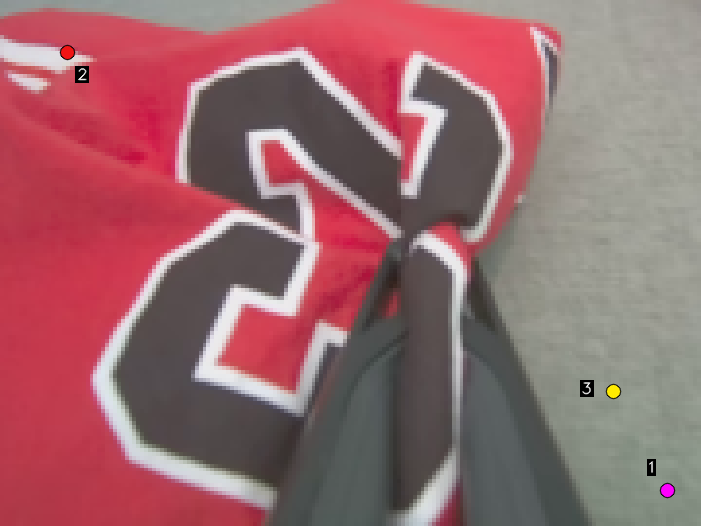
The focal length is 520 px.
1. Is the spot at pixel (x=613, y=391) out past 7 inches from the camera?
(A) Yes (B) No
B
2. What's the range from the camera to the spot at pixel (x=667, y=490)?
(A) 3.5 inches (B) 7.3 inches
A
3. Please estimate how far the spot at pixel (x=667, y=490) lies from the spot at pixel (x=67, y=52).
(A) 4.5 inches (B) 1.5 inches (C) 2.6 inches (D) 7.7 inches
D
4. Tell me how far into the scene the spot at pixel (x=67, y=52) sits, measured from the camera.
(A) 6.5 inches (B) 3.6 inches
A
